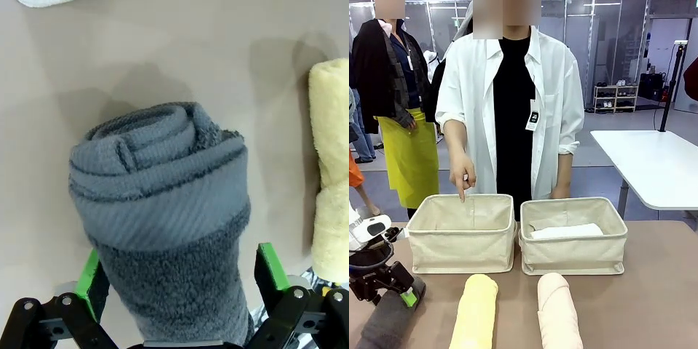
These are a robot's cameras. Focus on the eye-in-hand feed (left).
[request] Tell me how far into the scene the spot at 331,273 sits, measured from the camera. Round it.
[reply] ~0.23 meters
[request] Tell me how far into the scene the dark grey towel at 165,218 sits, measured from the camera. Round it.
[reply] ~0.09 meters
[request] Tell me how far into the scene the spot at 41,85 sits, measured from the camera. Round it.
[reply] ~0.12 meters
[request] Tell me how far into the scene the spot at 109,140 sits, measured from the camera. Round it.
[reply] ~0.09 meters
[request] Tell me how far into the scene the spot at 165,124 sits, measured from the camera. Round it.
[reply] ~0.10 meters
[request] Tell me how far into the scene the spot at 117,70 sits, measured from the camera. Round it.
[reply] ~0.14 meters
